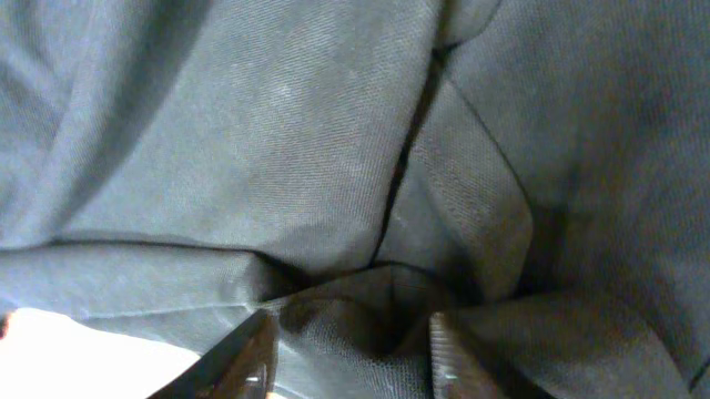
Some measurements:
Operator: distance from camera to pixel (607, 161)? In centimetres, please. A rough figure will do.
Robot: Approximately 10 cm.
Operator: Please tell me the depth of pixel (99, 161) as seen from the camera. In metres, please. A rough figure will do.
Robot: Roughly 0.16 m.
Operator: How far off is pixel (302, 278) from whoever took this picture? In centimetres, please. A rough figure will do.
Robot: 14 cm, roughly.
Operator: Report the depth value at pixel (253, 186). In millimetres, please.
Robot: 133 mm or so.
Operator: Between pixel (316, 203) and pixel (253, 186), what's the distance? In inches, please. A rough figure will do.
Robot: I'd say 1 in.
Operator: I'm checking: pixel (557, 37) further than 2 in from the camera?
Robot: yes
